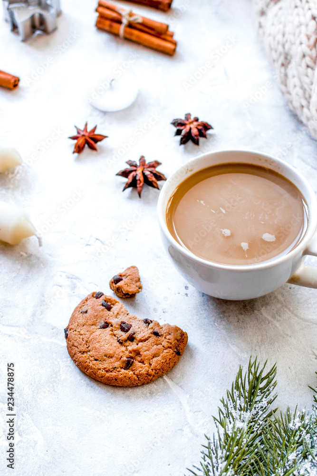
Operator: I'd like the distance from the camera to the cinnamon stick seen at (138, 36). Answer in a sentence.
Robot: The cinnamon stick seen at (138, 36) has a depth from the camera of 568 millimetres.
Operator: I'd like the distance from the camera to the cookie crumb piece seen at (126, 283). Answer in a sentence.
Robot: The cookie crumb piece seen at (126, 283) has a depth from the camera of 429 millimetres.
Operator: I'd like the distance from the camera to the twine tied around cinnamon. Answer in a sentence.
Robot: The twine tied around cinnamon has a depth from the camera of 569 millimetres.
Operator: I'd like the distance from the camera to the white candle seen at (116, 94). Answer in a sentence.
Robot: The white candle seen at (116, 94) has a depth from the camera of 526 millimetres.
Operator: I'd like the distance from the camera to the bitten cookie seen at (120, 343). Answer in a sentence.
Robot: The bitten cookie seen at (120, 343) has a depth from the camera of 406 millimetres.
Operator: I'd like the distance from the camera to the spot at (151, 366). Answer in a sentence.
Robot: The spot at (151, 366) has a depth from the camera of 398 millimetres.
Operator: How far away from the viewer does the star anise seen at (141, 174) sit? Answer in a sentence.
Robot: Along the camera's viewing axis, the star anise seen at (141, 174) is 476 millimetres out.
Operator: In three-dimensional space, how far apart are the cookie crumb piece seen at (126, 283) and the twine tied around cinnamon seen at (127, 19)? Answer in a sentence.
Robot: The estimated distance from the twine tied around cinnamon seen at (127, 19) to the cookie crumb piece seen at (126, 283) is 251 millimetres.
